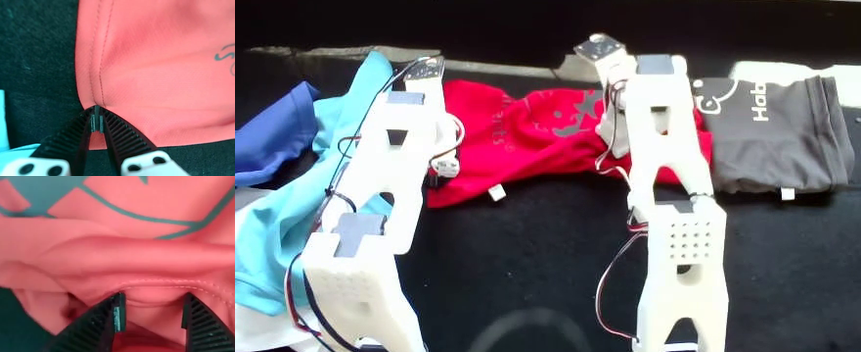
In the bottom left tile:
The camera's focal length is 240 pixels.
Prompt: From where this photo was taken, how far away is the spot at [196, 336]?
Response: Maybe 9.3 cm.

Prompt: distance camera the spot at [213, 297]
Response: It's 12.8 cm away.

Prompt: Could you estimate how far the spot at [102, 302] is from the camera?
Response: It's about 11.9 cm away.

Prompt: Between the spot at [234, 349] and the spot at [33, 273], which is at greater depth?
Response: The spot at [33, 273] is further away.

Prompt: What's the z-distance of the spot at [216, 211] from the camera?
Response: The camera is 12.2 cm from the spot at [216, 211].

